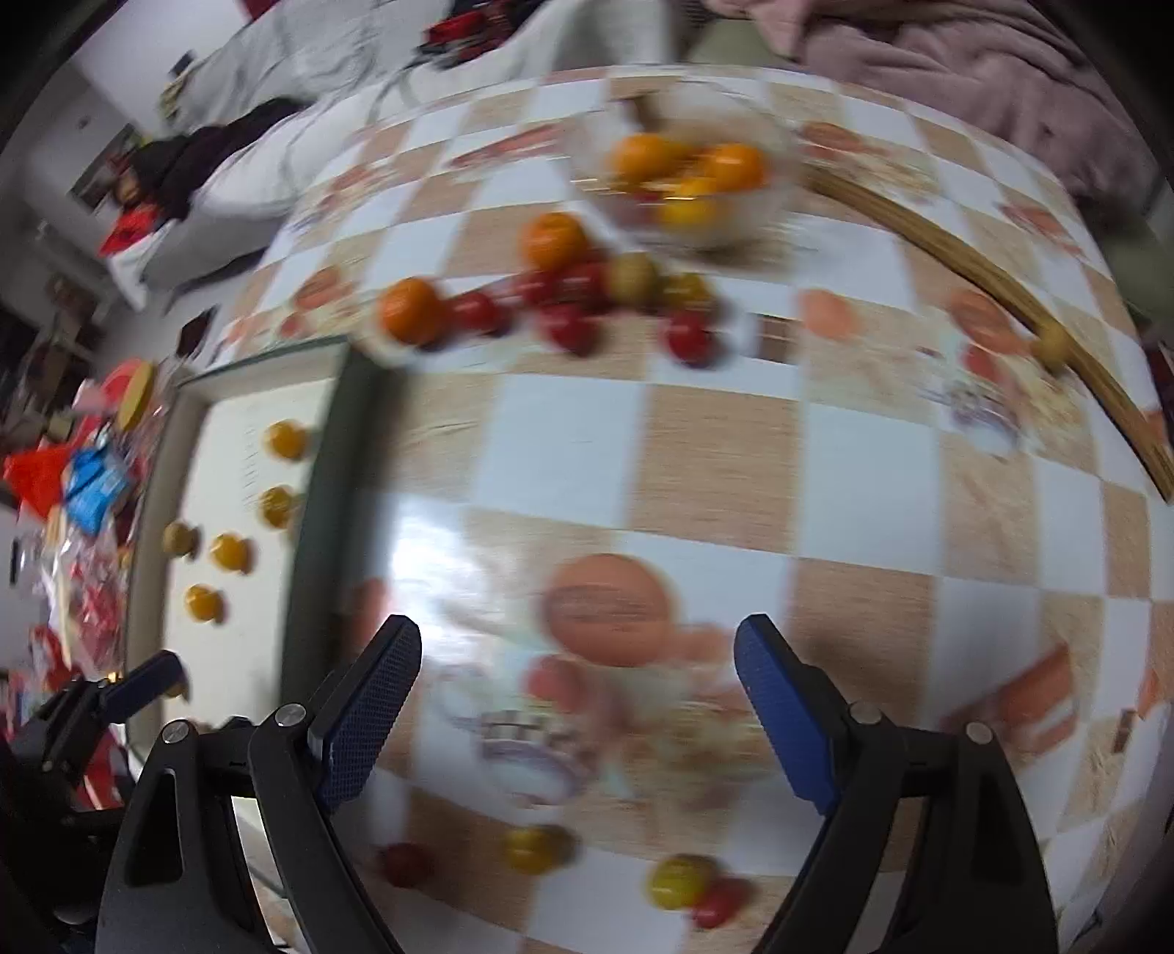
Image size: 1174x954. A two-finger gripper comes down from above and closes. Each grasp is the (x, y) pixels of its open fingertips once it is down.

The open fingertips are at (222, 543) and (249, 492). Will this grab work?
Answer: No

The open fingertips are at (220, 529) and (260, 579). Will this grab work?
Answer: Yes

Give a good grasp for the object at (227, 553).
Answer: [[232, 591], [244, 519]]

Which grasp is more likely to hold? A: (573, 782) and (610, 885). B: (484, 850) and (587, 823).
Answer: B

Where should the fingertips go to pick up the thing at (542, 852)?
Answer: [[492, 815], [584, 870]]

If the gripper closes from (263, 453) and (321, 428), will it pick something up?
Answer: Yes

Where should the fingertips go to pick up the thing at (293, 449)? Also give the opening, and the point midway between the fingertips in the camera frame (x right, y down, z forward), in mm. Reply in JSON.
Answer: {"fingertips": [[274, 478], [307, 408]], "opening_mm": 43, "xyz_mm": [-160, -32, 215]}

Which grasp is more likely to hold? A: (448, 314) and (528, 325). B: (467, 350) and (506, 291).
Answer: B

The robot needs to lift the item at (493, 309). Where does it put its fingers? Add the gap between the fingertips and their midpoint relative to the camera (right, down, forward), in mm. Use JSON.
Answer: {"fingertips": [[478, 360], [494, 283]], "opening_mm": 49, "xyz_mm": [-45, -90, 208]}

